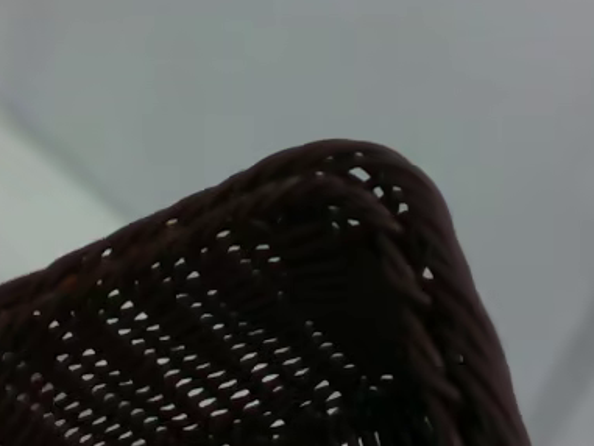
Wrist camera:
**Question:** Estimate the camera's range to point (371, 63).
**Answer:** Approx. 44.7cm.

**Question:** What depth would a depth sensor at the camera report for point (89, 139)?
**Answer:** Approx. 60.7cm.

**Question:** Let me know whether point (413, 145) is farther from the camera than 20cm.
**Answer:** Yep.

